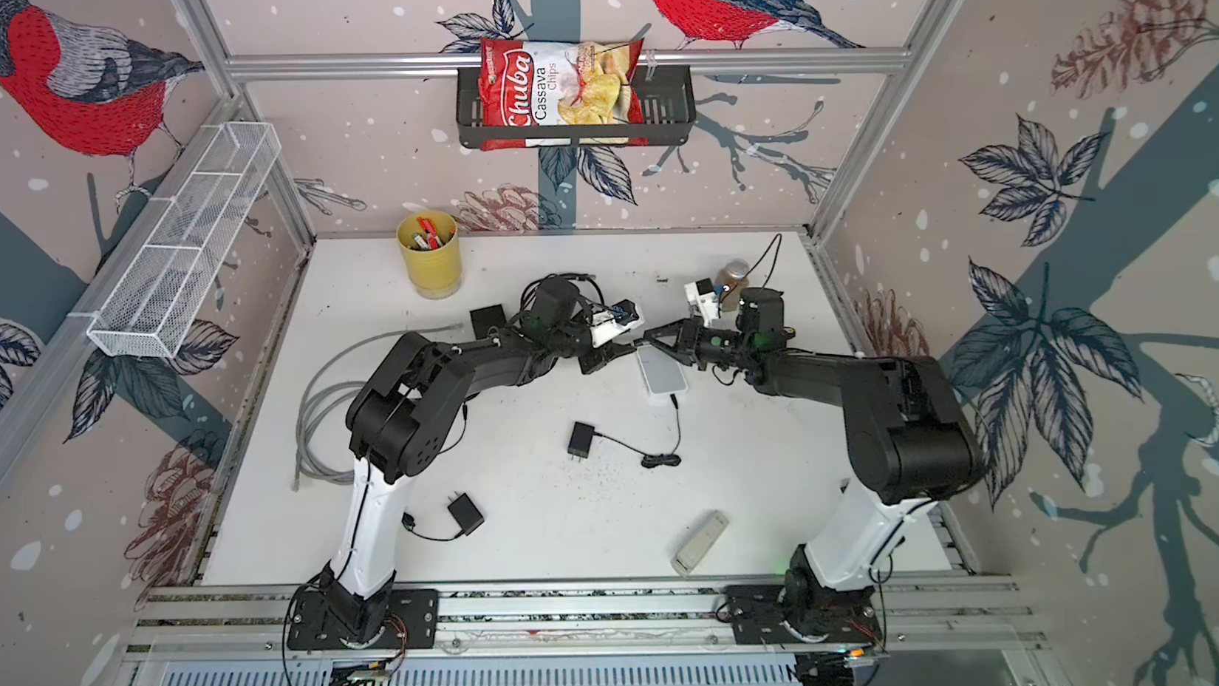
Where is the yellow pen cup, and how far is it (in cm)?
(431, 251), 100.3 cm
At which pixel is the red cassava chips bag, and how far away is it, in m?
(521, 82), 0.888 m
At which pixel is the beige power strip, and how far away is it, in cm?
(709, 530), 79.0 cm
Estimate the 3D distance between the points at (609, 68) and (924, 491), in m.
0.697
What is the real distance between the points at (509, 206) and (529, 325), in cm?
48.2
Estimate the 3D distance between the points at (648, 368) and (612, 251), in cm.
31.5
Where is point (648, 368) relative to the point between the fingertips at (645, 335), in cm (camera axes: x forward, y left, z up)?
4.6, -1.5, -6.4
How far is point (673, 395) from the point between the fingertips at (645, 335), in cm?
12.4
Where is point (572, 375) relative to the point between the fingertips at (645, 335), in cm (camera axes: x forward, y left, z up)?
-5.0, 13.1, -5.9
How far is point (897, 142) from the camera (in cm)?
101.2
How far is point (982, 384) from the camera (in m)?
0.819
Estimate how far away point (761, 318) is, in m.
0.784
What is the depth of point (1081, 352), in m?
0.664
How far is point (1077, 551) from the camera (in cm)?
68.4
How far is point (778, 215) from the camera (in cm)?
124.8
